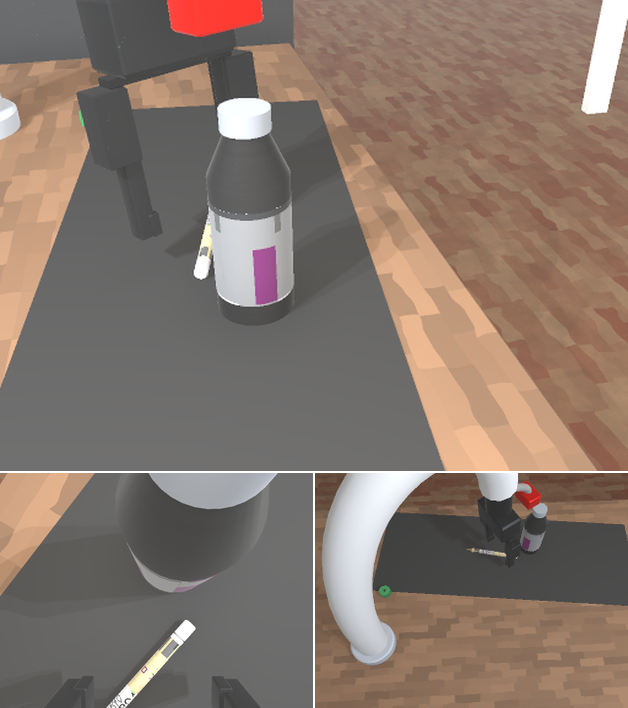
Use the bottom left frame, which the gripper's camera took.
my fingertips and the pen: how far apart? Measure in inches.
0.8 inches.
